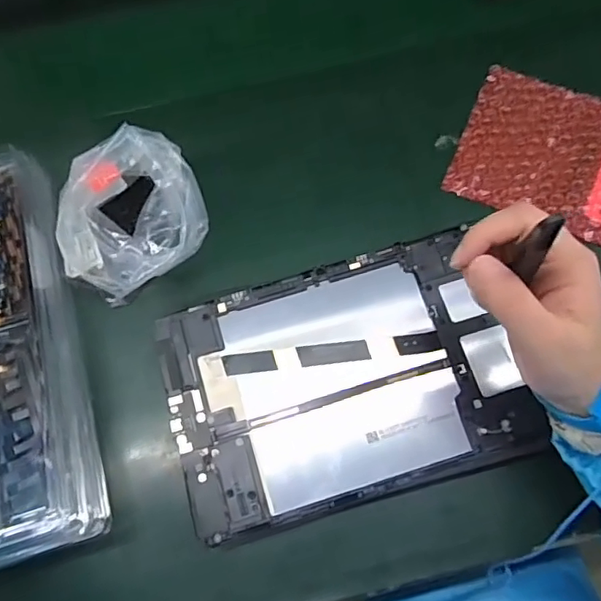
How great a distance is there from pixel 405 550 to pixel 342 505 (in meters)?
0.053

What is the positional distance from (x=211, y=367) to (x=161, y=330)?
4.2 cm

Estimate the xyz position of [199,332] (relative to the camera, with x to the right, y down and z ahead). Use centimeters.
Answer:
(-6.8, 2.2, 38.1)

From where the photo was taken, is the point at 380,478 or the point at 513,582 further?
the point at 513,582

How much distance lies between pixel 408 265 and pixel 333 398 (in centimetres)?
10.4

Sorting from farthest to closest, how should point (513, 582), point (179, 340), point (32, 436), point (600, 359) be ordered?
point (513, 582) > point (179, 340) > point (32, 436) > point (600, 359)

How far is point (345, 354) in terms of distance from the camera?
1.225 feet

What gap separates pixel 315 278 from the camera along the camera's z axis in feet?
1.277

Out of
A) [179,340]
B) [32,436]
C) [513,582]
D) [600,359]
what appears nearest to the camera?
[600,359]

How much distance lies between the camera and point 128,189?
0.434 metres

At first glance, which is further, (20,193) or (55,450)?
(20,193)

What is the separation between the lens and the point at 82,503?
33.9 cm

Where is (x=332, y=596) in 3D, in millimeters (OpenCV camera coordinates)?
(20, 184, 352)

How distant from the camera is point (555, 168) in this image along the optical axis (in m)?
0.432

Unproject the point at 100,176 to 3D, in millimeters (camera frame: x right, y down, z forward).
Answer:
(-145, -90, 410)

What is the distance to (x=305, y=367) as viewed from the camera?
0.371 meters

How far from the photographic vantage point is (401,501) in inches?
14.45

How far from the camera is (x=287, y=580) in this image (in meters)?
0.355

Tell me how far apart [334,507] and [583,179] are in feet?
0.989

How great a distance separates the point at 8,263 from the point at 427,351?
290mm

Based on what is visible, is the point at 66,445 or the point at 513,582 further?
the point at 513,582

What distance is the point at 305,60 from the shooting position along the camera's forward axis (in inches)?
19.90
